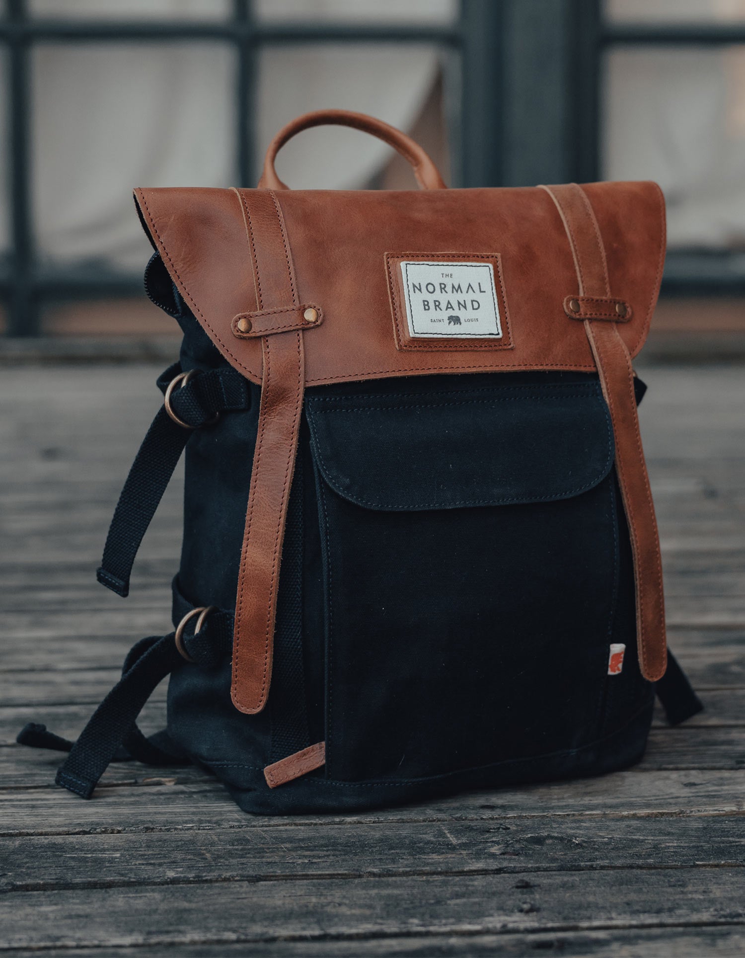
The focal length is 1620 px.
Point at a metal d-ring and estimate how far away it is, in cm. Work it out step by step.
Pixel: (197, 627)
Endpoints: (178, 651), (203, 605)
Size in pixels = √((203 − 178)² + (651 − 605)²) = 52 px
Real size ≈ 3.2 cm
Distance = focal length × real size / size in pixels = 1620 × 3.2 / 52 = 99.7 cm
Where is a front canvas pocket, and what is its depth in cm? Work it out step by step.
Pixel: (465, 570)
Endpoints: (444, 771), (482, 377)
Size in pixels = √((482 − 444)² + (771 − 377)²) = 396 px
Real size ≈ 24.4 cm
Distance = focal length × real size / size in pixels = 1620 × 24.4 / 396 = 99.8 cm
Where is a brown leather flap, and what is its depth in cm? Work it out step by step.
Pixel: (411, 229)
Endpoints: (166, 264), (660, 275)
Size in pixels = √((660 − 166)² + (275 − 264)²) = 494 px
Real size ≈ 31.2 cm
Distance = focal length × real size / size in pixels = 1620 × 31.2 / 494 = 102.3 cm
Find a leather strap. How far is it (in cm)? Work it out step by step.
Pixel: (269, 458)
Endpoints: (254, 711), (273, 194)
Size in pixels = √((273 − 254)² + (711 − 194)²) = 517 px
Real size ≈ 31.5 cm
Distance = focal length × real size / size in pixels = 1620 × 31.5 / 517 = 98.7 cm
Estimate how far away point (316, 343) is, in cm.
99.6
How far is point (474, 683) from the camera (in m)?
1.003
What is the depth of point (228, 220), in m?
1.003
